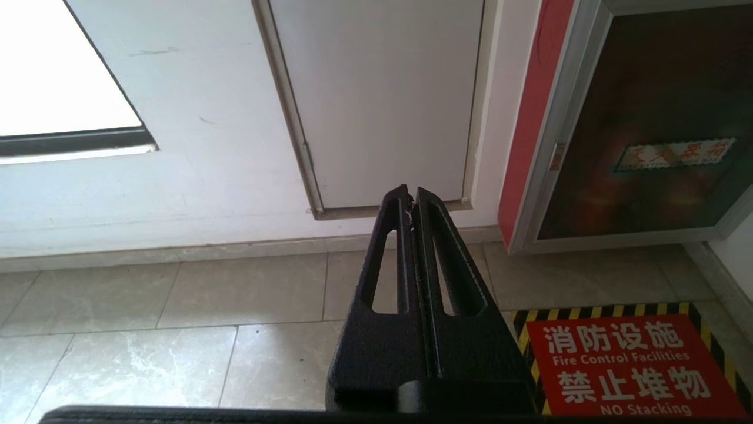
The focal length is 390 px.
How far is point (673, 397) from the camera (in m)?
1.085
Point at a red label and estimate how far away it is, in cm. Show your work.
Location: (626, 365)
Opposite edges: (537, 363), (717, 366)
Apparent size = √((717 − 537)² + (366 − 363)²) = 180 px
Physical size ≈ 51.7 cm
Depth = focal length × physical size / apparent size = 390 × 51.7 / 180 = 112.0 cm
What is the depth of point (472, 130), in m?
1.183
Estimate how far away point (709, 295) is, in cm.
127.7
